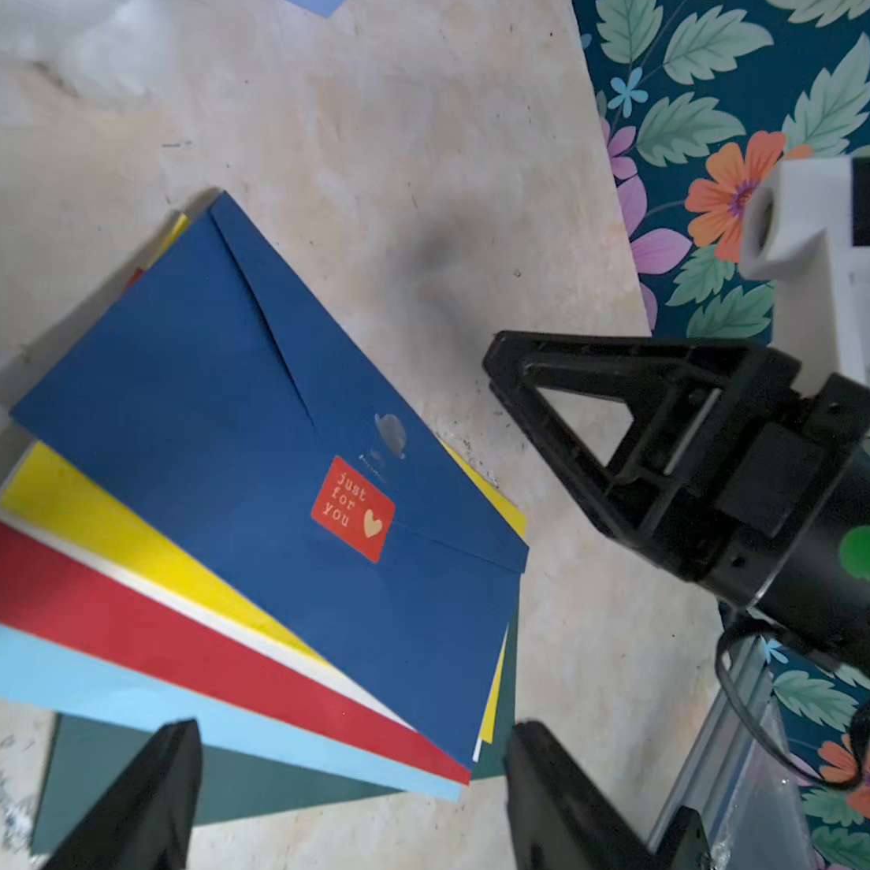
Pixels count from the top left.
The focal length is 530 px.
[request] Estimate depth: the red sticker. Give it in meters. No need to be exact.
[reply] 0.21 m
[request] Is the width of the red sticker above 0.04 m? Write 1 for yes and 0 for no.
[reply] 0
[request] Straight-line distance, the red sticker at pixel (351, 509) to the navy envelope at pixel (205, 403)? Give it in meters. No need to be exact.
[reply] 0.07 m
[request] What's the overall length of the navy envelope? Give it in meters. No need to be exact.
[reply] 0.22 m
